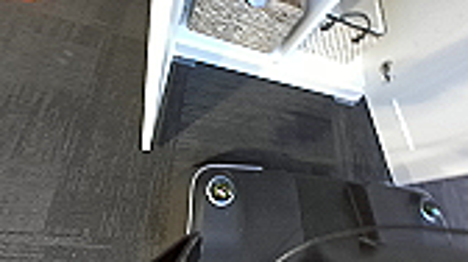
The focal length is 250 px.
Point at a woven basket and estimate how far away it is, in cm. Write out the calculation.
Pixel: (254, 26)
Edges: (190, 26), (293, 26)
Size in pixels = 293 - 190 = 103 px
Real size: about 32.4 cm
Depth = focal length * real size / size in pixels = 250 * 32.4 / 103 = 78.6 cm
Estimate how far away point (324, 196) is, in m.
0.603
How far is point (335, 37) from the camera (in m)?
0.914
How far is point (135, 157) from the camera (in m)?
0.708
